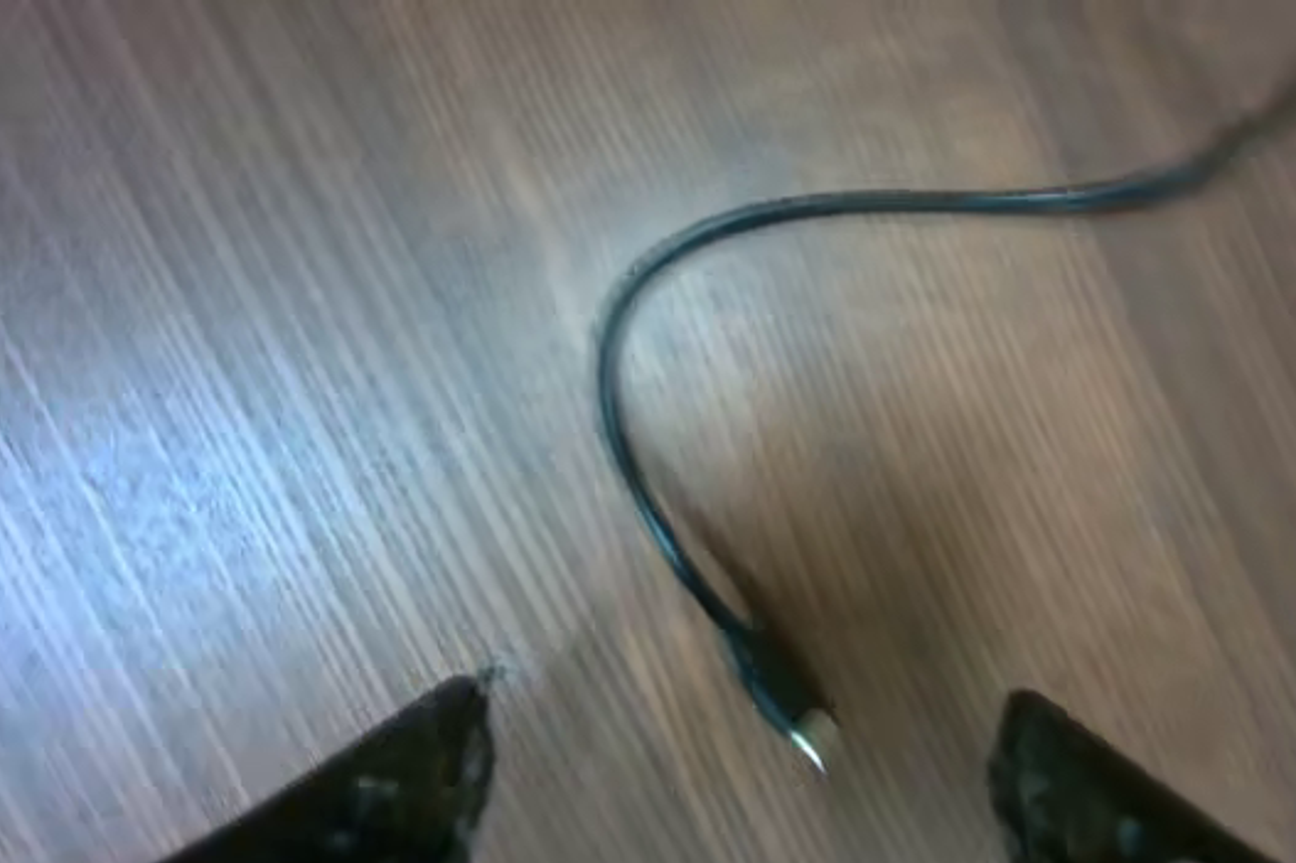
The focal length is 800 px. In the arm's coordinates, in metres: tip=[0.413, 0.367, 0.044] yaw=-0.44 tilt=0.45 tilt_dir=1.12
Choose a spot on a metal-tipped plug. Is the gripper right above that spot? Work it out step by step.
Metal-tipped plug: at (790, 714)
Where the gripper would land: (746, 629)
Error right in the image ~ 0.008 m
Error up in the image ~ -0.015 m
Image right, in the arm's axes = (cos(yaw), sin(yaw)) = (cos(-0.44), sin(-0.44)) = (0.905, -0.426)
Image up, in the arm's axes = (-sin(yaw), cos(yaw)) = (0.426, 0.905)
Move = error right * image right + error up * image up = 0.008 * (0.905, -0.426) + (-0.015) * (0.426, 0.905) = (0.001, -0.017) m
New position = tip + move = (0.413, 0.367) + (0.001, -0.017) = (0.414, 0.350) m
Distance to move = sqrt(0.001**2 + (-0.017)**2) = 0.017 m
Lined up (within 0.02 m)? 0.017 < 0.02, so yes
